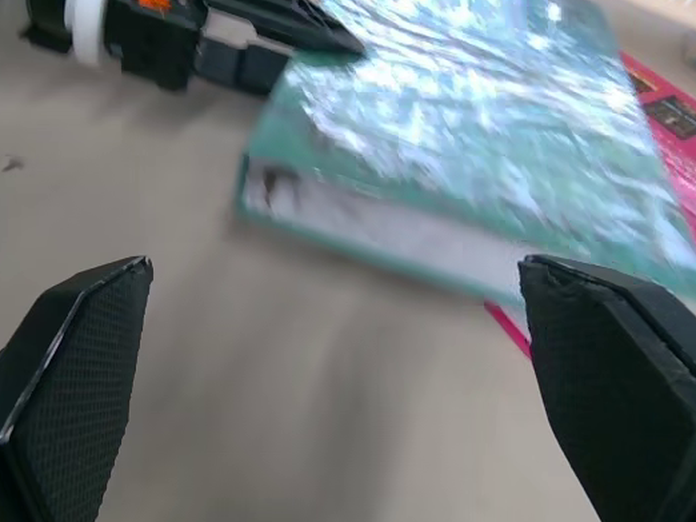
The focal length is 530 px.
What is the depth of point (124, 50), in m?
0.218
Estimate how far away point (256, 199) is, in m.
0.177
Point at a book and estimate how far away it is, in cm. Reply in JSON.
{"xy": [492, 115], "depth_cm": 21.1}
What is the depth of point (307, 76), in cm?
20.7
